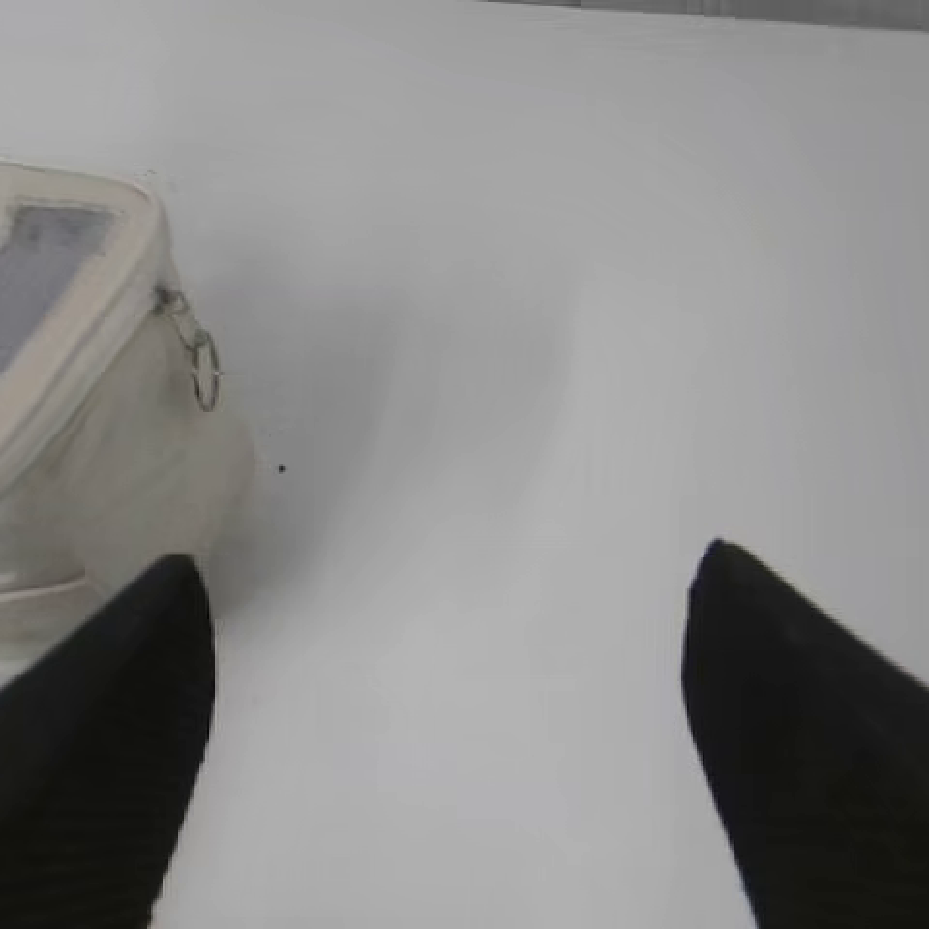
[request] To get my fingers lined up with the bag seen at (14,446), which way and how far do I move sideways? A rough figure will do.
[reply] Left: 115 millimetres.
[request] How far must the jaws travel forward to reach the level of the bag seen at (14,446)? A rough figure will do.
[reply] Approx. 135 millimetres.
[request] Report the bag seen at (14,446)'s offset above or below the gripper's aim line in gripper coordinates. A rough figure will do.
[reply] Down: 37 millimetres.
